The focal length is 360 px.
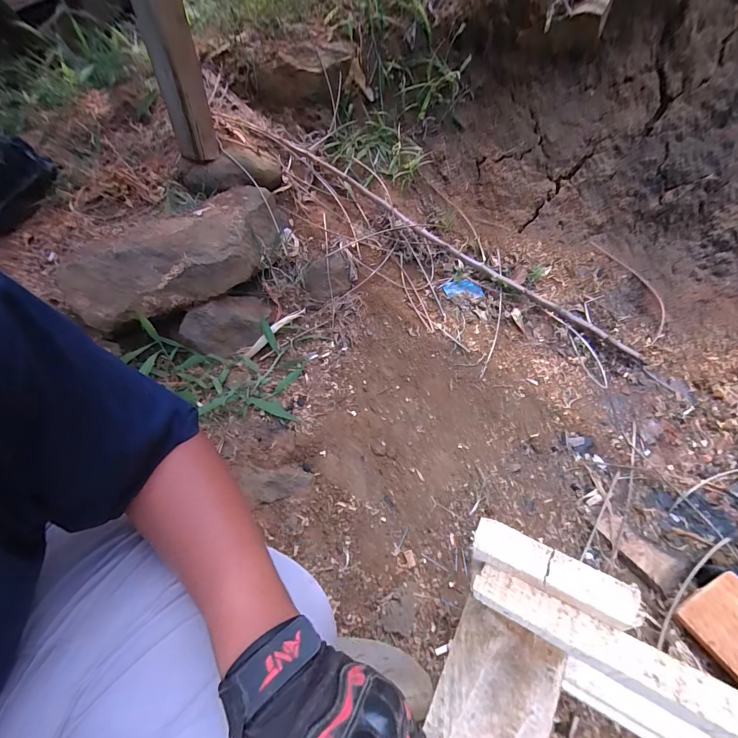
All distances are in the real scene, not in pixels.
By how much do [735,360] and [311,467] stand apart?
0.906 meters

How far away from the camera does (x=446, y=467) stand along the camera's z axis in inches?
25.01

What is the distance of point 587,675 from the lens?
0.315 meters

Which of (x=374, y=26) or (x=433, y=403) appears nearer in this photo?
(x=433, y=403)

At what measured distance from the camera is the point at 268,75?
3.254ft

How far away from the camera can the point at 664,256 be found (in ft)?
2.840

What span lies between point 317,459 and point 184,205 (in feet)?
2.069

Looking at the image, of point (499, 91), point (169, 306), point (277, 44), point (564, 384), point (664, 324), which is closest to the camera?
point (169, 306)

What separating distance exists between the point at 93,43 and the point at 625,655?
2308mm

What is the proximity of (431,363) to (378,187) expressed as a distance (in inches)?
21.43

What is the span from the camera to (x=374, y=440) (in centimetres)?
64.0

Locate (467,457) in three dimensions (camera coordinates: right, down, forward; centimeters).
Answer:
(17.6, 15.9, 65.1)

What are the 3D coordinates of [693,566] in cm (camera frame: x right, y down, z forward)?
(47.7, 29.1, 53.3)

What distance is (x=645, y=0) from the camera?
808mm

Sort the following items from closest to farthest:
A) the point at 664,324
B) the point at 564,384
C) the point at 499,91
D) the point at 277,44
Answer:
the point at 564,384 < the point at 664,324 < the point at 499,91 < the point at 277,44

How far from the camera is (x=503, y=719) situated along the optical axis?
0.995ft

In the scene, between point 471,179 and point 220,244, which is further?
point 471,179

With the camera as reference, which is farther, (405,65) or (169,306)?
(405,65)

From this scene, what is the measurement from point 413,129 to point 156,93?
2.475 feet

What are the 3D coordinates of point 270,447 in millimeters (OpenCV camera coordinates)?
(-166, 132, 612)

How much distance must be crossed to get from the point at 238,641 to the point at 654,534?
0.639m

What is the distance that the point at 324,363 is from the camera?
72.1 centimetres

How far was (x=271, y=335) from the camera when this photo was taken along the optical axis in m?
0.759
